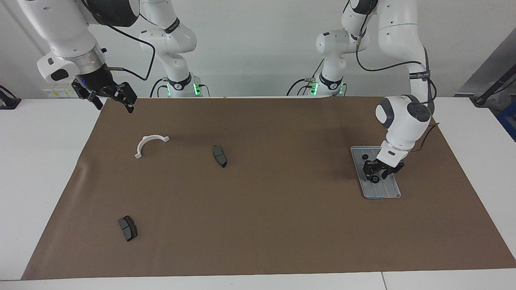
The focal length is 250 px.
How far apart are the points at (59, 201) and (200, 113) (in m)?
0.64
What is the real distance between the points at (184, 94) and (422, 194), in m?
1.19
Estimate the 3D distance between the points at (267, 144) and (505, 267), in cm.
91.3
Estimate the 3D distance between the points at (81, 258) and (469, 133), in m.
1.64
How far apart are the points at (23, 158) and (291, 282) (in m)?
1.15
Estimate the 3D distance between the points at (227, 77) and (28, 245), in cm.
149.7
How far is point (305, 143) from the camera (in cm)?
109.0
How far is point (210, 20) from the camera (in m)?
1.55
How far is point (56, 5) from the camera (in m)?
0.45
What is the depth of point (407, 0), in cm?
72.2
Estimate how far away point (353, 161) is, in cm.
102.3
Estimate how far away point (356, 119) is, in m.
1.17
